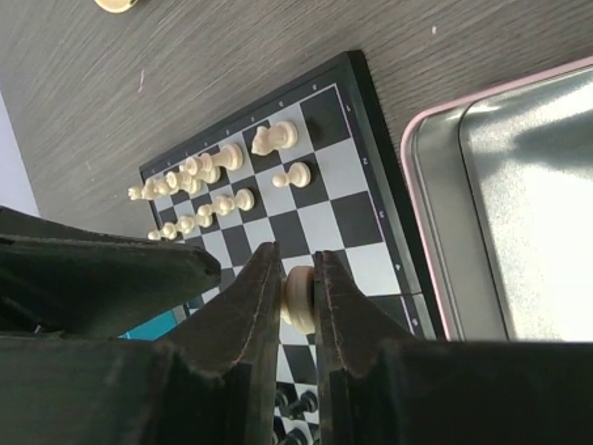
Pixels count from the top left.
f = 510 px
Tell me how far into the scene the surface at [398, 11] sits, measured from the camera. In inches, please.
10.5 inches.

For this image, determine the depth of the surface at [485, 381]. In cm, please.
3.3 centimetres.

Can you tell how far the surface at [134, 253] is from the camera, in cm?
16.7 centimetres.

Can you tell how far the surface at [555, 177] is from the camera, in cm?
22.9 centimetres.

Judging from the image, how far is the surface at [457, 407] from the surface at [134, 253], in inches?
5.9 inches.

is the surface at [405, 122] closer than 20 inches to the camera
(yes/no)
Yes.

